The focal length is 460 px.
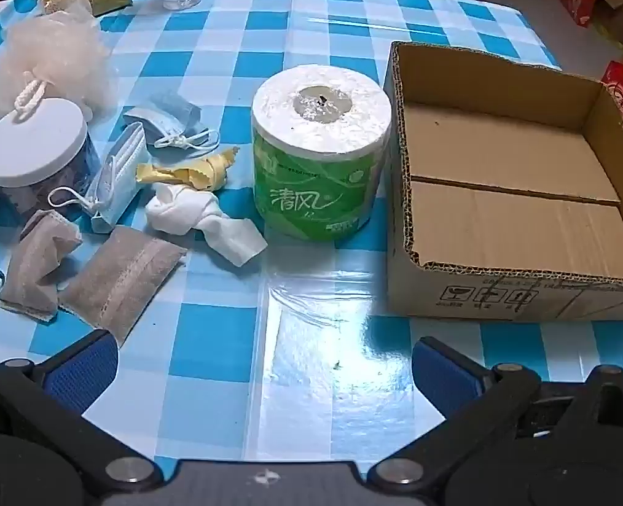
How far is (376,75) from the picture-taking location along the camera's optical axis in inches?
19.83

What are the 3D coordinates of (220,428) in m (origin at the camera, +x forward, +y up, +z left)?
(0.277, -0.114, 0.057)

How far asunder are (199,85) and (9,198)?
9.61 inches

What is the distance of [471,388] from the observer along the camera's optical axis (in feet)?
0.314

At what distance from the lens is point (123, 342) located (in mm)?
302

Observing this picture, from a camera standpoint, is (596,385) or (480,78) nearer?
(596,385)

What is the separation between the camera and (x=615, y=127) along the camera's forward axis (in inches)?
15.44

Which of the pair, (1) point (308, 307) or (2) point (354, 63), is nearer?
(1) point (308, 307)

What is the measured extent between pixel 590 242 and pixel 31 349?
0.477m

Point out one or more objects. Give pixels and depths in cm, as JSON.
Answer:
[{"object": "tabletop", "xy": [221, 363], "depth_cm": 30.3}]

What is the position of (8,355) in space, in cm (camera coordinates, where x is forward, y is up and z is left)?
(28.6, -8.1, 22.6)

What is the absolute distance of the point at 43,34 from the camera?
34.8cm

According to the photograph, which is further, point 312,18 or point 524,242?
point 312,18

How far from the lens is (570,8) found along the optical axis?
8.221 feet

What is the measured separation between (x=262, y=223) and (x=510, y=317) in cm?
21.1

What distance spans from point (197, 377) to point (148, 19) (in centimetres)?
52.1

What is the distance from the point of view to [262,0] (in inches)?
23.72

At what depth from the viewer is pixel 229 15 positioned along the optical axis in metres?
0.573
